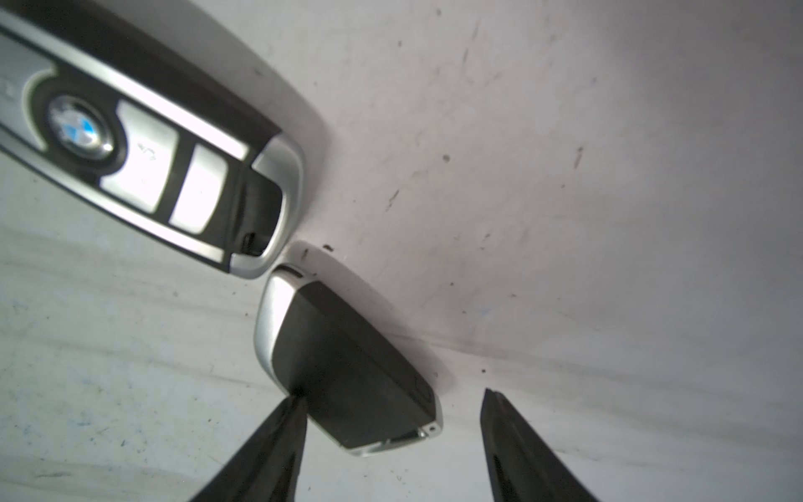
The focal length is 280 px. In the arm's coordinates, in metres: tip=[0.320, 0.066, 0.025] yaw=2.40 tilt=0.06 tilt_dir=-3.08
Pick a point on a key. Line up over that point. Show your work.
Key: pixel (339, 347)
Where the gripper would land: (393, 409)
Offset right in the picture ≈ -0.017 m
Offset up in the picture ≈ 0.024 m
Picture right, in the arm's axes = (cos(yaw), sin(yaw)) = (cos(2.40), sin(2.40)) = (-0.737, 0.675)
Picture up, in the arm's axes = (-sin(yaw), cos(yaw)) = (-0.675, -0.737)
Move = offset right * picture right + offset up * picture up = -0.017 * (-0.737, 0.675) + 0.024 * (-0.675, -0.737) = (-0.004, -0.029) m
Goal = tip + move = (0.320, 0.066) + (-0.004, -0.029) = (0.316, 0.037) m
Length of the move = sqrt((-0.004)^2 + (-0.029)^2) = 0.029 m
Lined up to begin with (within 0.02 m)? 0.029 >= 0.02, so no
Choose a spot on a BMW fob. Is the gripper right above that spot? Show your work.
BMW fob: pixel (131, 143)
Where the gripper would land: (393, 409)
Offset right in the picture ≈ -0.056 m
Offset up in the picture ≈ 0.079 m
Picture right, in the arm's axes = (cos(yaw), sin(yaw)) = (cos(2.40), sin(2.40)) = (-0.737, 0.675)
Picture up, in the arm's axes = (-sin(yaw), cos(yaw)) = (-0.675, -0.737)
Move = offset right * picture right + offset up * picture up = -0.056 * (-0.737, 0.675) + 0.079 * (-0.675, -0.737) = (-0.012, -0.096) m
Goal = tip + move = (0.320, 0.066) + (-0.012, -0.096) = (0.308, -0.030) m
Length of the move = sqrt((-0.012)^2 + (-0.096)^2) = 0.097 m
Lined up (within 0.02 m)? 0.097 >= 0.02, so no
